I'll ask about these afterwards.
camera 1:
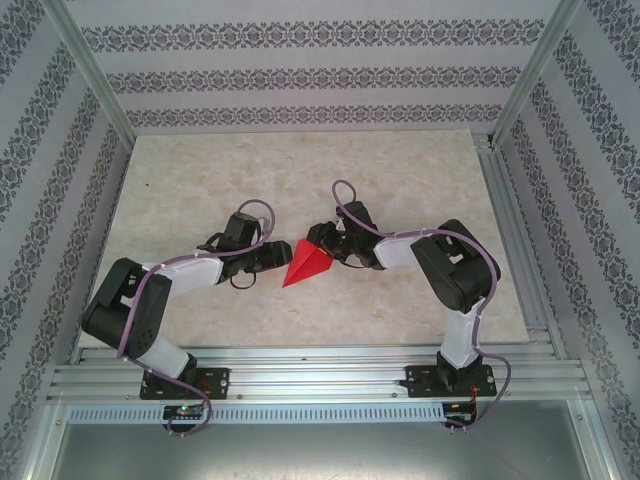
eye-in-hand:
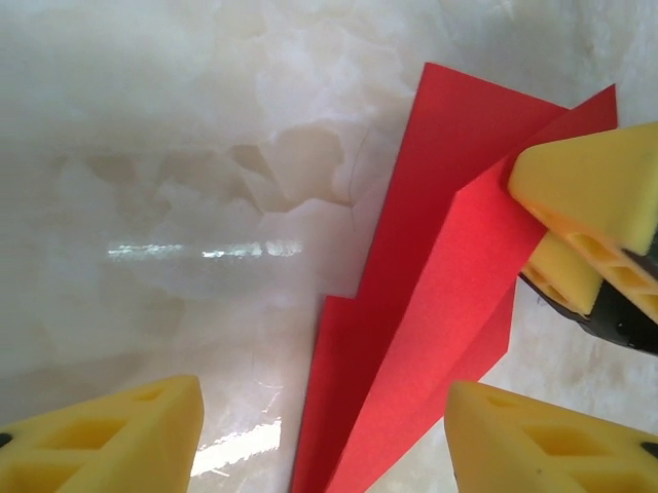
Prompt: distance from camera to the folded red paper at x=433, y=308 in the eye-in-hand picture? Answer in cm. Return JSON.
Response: {"estimate_cm": 12.3}

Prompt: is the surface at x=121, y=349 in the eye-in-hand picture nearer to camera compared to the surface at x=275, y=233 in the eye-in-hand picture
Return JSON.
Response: {"estimate": true}

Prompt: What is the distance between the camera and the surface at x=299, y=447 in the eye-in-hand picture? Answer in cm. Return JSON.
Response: {"estimate_cm": 13.0}

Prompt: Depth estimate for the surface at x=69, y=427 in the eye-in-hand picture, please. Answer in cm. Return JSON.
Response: {"estimate_cm": 6.9}

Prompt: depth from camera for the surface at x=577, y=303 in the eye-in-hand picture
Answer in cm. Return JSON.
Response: {"estimate_cm": 14.5}

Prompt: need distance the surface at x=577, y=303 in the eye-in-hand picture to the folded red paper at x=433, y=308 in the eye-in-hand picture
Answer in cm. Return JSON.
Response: {"estimate_cm": 6.2}

